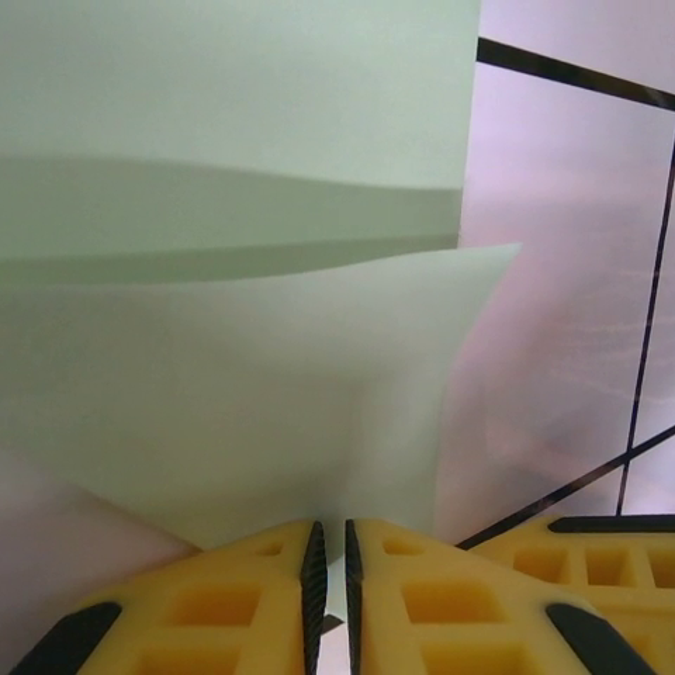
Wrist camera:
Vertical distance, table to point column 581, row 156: 0 centimeters
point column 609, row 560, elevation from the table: 3 centimeters
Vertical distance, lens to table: 7 centimeters
